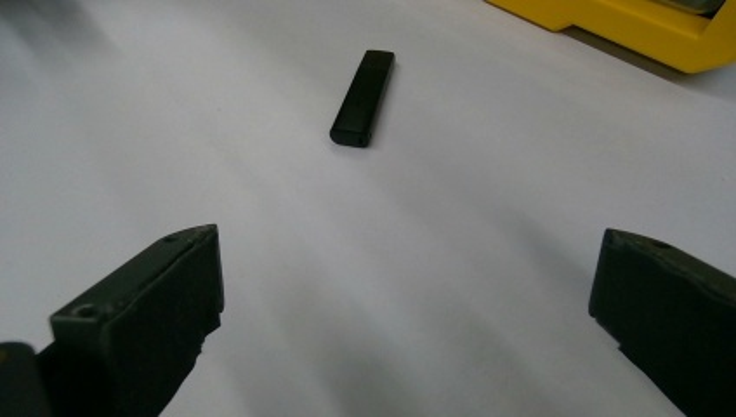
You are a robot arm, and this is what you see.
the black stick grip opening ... 0.017 meters
